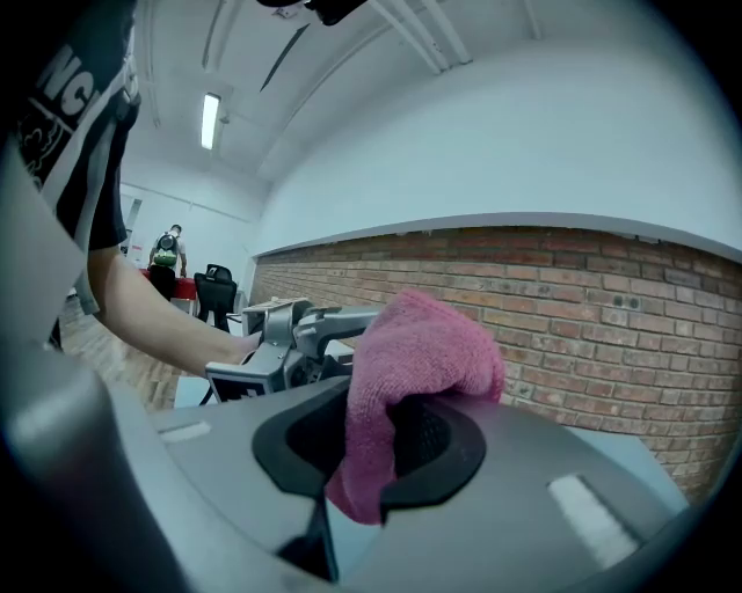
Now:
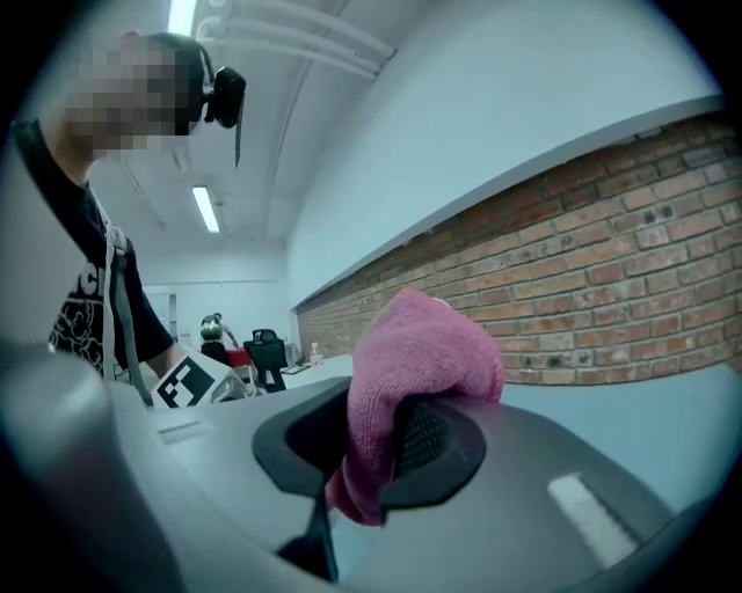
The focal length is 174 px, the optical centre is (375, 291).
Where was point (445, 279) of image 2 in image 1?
[426, 281]
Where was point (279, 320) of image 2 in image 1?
[237, 262]
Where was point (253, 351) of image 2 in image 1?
[202, 286]
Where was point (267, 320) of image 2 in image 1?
[225, 258]
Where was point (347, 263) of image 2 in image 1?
[334, 230]
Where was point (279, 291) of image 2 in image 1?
[248, 234]
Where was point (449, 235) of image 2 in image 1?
[445, 243]
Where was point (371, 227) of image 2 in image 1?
[375, 205]
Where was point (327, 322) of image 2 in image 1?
[288, 282]
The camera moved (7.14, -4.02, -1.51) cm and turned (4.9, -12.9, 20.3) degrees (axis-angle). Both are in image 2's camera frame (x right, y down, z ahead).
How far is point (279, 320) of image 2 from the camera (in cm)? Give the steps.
Same point in image 1: (237, 262)
Lens distortion: too large to triangulate
Depth by eye ≈ 345.0 cm
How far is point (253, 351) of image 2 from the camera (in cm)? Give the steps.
Same point in image 1: (202, 286)
Lens distortion: too large to triangulate
Depth by eye ≈ 163.3 cm
